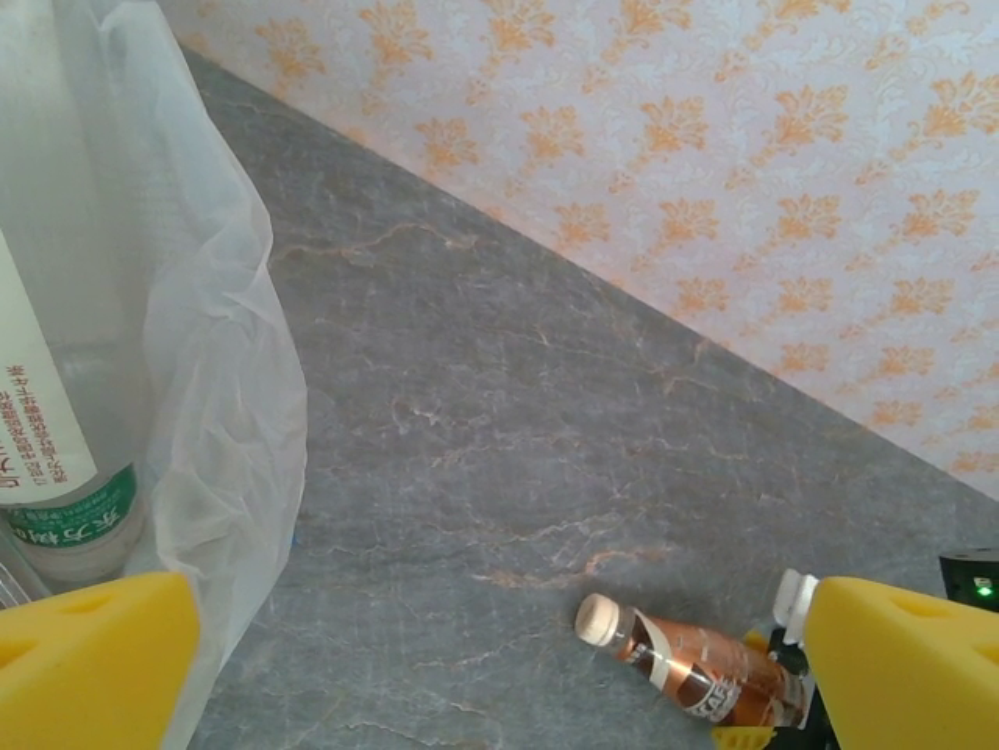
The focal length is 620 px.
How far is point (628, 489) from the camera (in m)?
0.51
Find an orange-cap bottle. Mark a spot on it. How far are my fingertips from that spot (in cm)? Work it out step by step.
Where the fingertips would meet: pixel (499, 603), depth ~ 9.4 cm
Orange-cap bottle: pixel (726, 683), depth ~ 41.1 cm
Ahead = object depth - fingertip depth = 41.1 - 9.4 = 31.7 cm
Right of the fingertips ~ 15.7 cm
Down from the fingertips ~ 17.2 cm
Distance = sqrt(ahead**2 + right**2 + down**2) = sqrt(31.7**2 + 15.7**2 + 17.2**2) = 39.3 cm
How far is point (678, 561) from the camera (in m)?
0.50
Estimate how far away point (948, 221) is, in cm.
48.3
